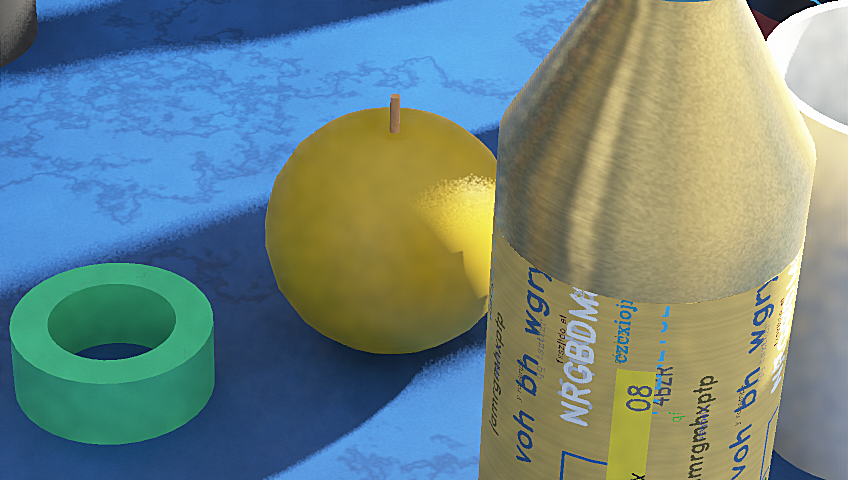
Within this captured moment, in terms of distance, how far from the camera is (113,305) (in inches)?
23.05

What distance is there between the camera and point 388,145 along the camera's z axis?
22.20 inches

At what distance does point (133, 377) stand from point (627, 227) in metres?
0.166

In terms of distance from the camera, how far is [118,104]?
27.17 inches

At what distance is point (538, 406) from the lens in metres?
0.464

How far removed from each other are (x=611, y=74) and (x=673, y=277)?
0.134 ft

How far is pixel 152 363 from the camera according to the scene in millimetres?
555

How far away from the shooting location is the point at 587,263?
1.435 feet

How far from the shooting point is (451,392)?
1.902 ft

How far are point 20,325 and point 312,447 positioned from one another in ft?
0.259

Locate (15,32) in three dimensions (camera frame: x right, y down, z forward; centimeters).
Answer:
(-12.7, -6.4, 70.5)

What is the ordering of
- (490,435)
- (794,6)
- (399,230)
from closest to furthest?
(490,435)
(399,230)
(794,6)

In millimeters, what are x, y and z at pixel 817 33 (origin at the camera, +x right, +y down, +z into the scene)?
(93, -49, 539)

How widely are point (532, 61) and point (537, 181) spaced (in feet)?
0.934

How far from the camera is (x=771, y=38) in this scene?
1.724ft

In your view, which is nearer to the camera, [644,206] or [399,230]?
[644,206]

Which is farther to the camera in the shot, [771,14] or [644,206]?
[771,14]

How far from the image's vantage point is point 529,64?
71.7cm

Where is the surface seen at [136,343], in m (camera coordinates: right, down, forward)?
(-0.075, 0.027, 0.592)

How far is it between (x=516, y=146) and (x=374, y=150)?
4.79 inches

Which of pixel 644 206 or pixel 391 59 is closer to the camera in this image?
pixel 644 206

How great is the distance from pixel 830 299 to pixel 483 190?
94mm

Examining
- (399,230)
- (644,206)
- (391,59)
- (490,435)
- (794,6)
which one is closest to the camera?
(644,206)
